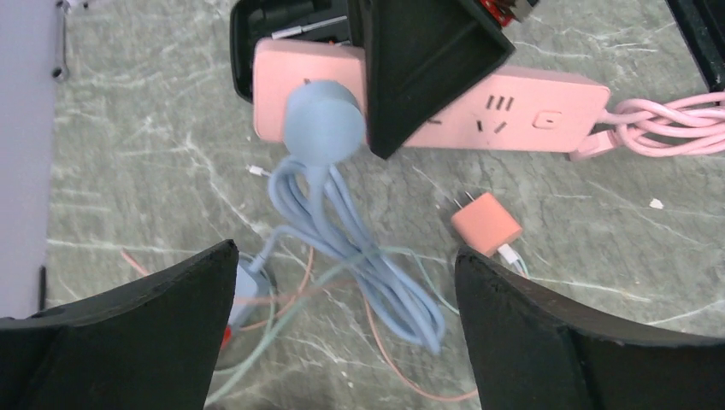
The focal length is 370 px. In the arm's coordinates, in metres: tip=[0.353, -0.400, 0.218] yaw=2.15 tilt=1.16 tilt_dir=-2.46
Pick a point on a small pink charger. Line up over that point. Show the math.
Small pink charger: pixel (486, 224)
Going straight down, the gripper lands at: (407, 282)
Offset right in the image ≈ 0.070 m
Offset up in the image ≈ 0.046 m
Image right, in the arm's axes = (cos(yaw), sin(yaw)) = (cos(2.15), sin(2.15)) = (-0.547, 0.837)
Image up, in the arm's axes = (-sin(yaw), cos(yaw)) = (-0.837, -0.547)
Move = offset right · image right + offset up · image up = 0.070 · (-0.547, 0.837) + 0.046 · (-0.837, -0.547) = (-0.077, 0.033) m
Target = tip + move = (0.353, -0.400) + (-0.077, 0.033) = (0.276, -0.367) m
Length of the move = √((-0.077)² + 0.033²) = 0.084 m
Lined up before the move (within 0.02 m)? 0.084 ≥ 0.02, so no
